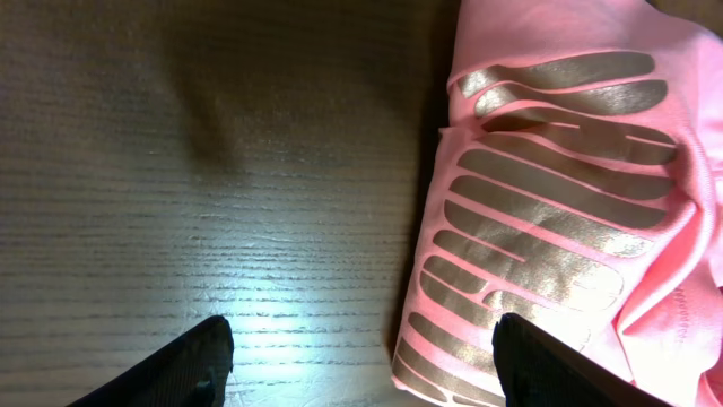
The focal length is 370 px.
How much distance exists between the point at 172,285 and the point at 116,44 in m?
0.089

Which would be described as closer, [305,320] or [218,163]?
[218,163]

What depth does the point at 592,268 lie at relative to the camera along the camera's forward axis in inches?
5.11

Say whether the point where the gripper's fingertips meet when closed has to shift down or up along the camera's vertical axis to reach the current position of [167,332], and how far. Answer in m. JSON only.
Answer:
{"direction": "down", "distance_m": 0.019}

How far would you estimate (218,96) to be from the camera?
13.2 centimetres

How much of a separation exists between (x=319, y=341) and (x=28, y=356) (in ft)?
0.363

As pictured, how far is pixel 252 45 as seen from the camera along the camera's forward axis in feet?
0.428

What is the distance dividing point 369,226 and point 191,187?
0.242ft

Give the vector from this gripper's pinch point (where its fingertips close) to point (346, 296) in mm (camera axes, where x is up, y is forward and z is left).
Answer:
(-9, 73, 7)

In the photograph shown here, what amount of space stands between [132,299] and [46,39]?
94 mm

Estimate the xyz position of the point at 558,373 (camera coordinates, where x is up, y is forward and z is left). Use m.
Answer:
(-0.031, 0.067, -0.036)

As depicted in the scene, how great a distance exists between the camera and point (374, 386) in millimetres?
186

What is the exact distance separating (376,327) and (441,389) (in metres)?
0.040

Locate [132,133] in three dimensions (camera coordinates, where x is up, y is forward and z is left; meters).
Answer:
(0.024, 0.127, 0.081)

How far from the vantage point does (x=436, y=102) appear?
15.5 centimetres

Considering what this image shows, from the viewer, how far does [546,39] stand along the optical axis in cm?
13.2

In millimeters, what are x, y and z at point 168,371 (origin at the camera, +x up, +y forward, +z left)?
(-30, 66, 36)

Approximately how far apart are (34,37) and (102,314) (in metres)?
0.098

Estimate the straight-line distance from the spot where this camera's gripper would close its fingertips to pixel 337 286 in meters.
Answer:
0.071

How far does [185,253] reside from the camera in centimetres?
14.3

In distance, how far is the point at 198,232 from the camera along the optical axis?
0.466ft

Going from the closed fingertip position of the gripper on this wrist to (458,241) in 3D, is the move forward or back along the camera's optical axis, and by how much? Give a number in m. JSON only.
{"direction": "forward", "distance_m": 0.048}

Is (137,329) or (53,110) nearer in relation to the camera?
(53,110)

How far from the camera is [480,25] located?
0.450ft
